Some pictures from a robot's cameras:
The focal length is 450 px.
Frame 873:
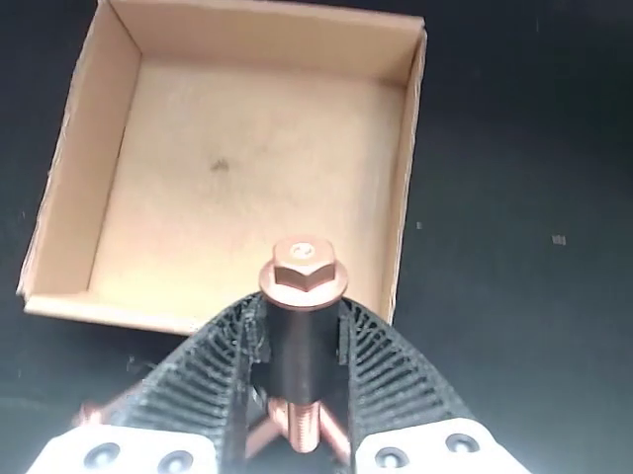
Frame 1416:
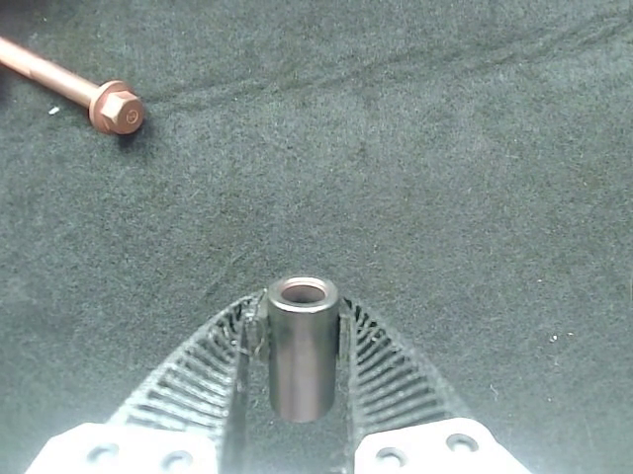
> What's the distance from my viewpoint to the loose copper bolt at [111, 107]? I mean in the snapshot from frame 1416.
~0.170 m
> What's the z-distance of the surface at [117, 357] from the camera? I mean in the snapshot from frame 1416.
~0.170 m
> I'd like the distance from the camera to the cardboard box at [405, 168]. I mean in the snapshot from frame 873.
~0.214 m
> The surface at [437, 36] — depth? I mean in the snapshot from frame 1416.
~0.180 m
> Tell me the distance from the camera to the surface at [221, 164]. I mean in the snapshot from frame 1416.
~0.179 m
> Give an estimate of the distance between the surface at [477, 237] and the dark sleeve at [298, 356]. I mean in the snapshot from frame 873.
~0.143 m
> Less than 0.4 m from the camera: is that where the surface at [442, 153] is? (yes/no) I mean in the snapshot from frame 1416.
Yes
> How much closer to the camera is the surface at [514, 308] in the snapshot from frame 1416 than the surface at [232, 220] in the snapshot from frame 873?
0.075 m
